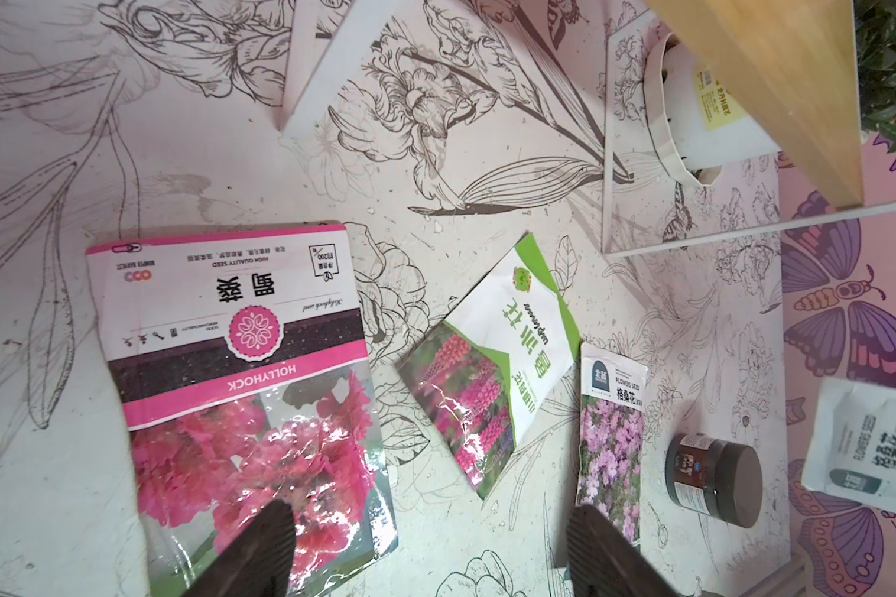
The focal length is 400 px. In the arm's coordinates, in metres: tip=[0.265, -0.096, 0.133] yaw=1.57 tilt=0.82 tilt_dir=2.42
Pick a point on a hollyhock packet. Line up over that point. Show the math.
Hollyhock packet: pixel (231, 323)
Going straight down, the gripper lands at: (290, 436)
Offset right in the picture ≈ -0.029 m
Offset up in the picture ≈ 0.050 m
Picture right, in the arm's axes = (cos(yaw), sin(yaw)) = (cos(1.57), sin(1.57)) = (0.001, 1.000)
Picture up, in the arm's axes = (-sin(yaw), cos(yaw)) = (-1.000, 0.001)
Move = offset right × picture right + offset up × picture up = -0.029 × (0.001, 1.000) + 0.050 × (-1.000, 0.001) = (-0.050, -0.029) m
Target = tip + move = (0.265, -0.096) + (-0.050, -0.029) = (0.215, -0.125) m
Length of the move = √((-0.050)² + (-0.029)²) = 0.058 m
Lined up before moving (within 0.02 m)? 0.058 ≥ 0.02, so no
